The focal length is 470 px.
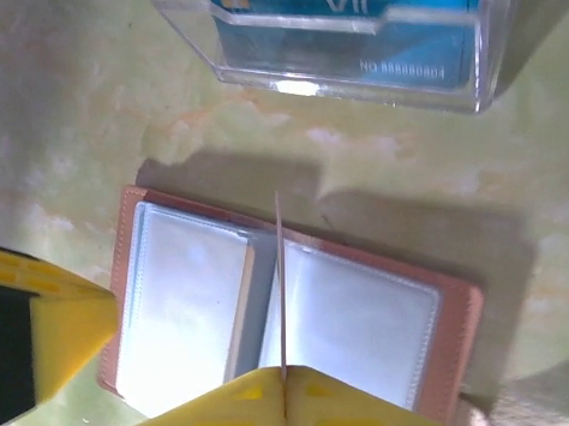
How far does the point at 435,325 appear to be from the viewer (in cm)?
15.6

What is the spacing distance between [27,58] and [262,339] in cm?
19.5

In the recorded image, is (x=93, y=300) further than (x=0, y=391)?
Yes

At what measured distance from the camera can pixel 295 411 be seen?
0.237ft

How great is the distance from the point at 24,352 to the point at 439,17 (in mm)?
150

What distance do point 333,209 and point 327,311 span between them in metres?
0.038

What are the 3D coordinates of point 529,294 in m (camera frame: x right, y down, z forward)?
(0.079, 0.026, 0.150)

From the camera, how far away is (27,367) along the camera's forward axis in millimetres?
138

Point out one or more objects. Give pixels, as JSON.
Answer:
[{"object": "clear plastic rectangular tray", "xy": [487, 28]}]

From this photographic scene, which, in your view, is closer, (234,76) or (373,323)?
(373,323)

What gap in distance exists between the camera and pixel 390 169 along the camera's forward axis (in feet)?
0.545

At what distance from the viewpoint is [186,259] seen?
0.639ft

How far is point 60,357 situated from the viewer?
146 mm

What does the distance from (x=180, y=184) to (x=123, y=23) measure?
81 mm

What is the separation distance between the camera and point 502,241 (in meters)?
0.152

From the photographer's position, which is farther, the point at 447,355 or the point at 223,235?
the point at 223,235

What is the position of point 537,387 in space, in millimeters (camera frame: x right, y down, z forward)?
(82, 56, 152)

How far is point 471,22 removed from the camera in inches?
4.67
